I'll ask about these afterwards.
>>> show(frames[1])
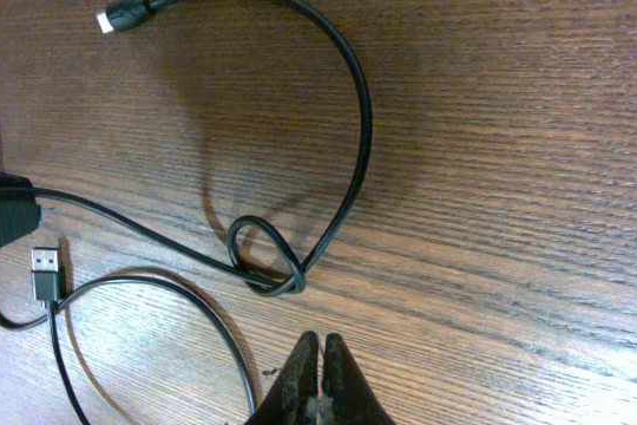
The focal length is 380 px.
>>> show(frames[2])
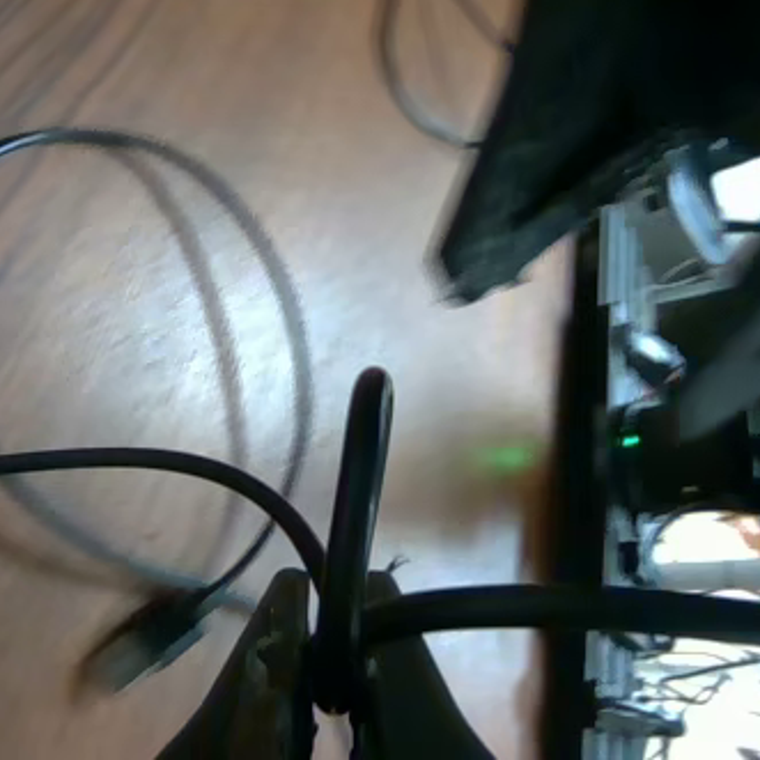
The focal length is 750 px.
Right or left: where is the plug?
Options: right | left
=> left
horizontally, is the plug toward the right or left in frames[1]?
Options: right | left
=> left
